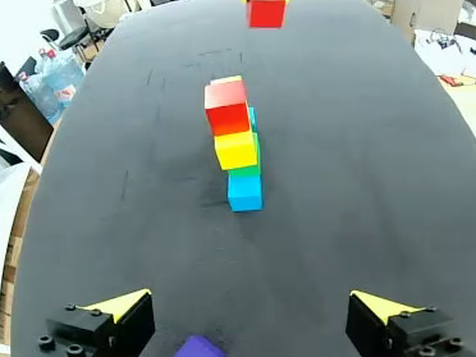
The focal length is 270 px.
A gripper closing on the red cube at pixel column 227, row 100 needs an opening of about 2.9 cm.
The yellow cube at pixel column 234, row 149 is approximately 3.0 cm in width.
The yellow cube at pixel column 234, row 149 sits 21.0 cm from the camera.
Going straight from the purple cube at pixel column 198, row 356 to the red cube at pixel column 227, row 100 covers 20.1 cm.
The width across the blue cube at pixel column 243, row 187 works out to 3.1 cm.
